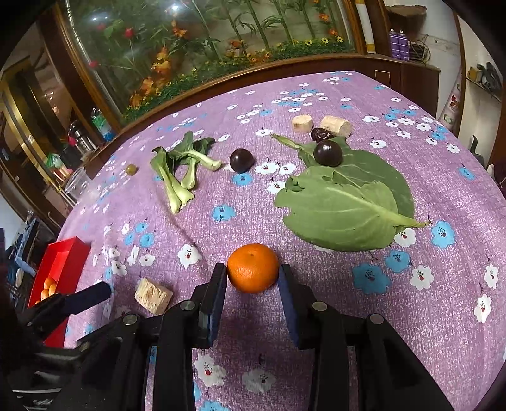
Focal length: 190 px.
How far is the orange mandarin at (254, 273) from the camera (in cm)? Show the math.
Real size ≈ 3.1 cm
Opposite edges: (247, 244), (259, 292)
Apparent size = √((259 − 247)² + (292 − 244)²) = 49 px
Distance = focal length × real size ÷ apparent size = 190 × 3.1 ÷ 49 = 12.0 cm
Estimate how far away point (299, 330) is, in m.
0.068
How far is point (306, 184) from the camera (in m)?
0.164
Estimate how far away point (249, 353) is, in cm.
10.2
